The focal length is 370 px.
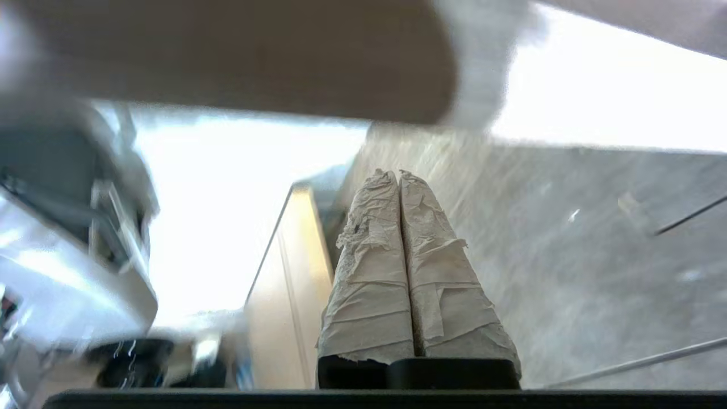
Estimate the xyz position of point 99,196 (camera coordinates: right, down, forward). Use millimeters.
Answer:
(-403, -13, 553)

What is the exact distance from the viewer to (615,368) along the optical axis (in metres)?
0.329

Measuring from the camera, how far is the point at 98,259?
21.22 inches

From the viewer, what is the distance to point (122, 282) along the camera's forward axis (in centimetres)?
60.2

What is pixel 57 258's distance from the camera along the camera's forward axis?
47.6cm

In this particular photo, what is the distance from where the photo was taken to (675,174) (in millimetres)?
292

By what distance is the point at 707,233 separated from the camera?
275 mm

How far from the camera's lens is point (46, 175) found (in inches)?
17.80

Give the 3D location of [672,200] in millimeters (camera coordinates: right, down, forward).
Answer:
(248, -4, 294)

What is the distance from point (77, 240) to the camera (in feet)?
1.629

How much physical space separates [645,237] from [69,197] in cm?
65.7

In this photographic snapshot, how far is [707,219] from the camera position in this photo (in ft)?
0.903

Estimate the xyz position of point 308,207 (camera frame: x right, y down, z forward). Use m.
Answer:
(-0.134, 0.005, 0.871)
